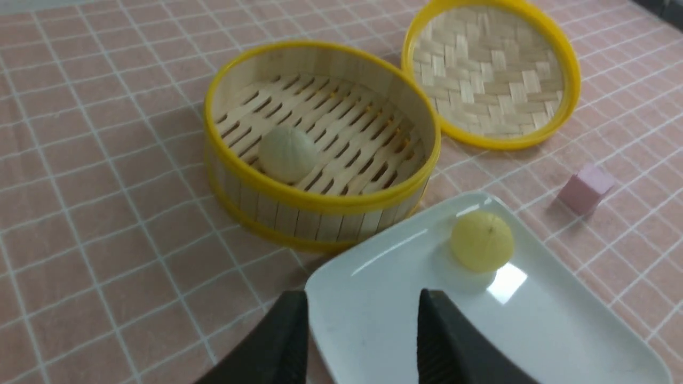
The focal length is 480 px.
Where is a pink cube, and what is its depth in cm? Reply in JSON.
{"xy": [587, 188], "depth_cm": 48.9}
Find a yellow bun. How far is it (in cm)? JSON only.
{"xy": [482, 240], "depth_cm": 40.4}
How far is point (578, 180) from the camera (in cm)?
49.4
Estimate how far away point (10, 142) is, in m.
0.435
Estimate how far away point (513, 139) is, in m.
0.544
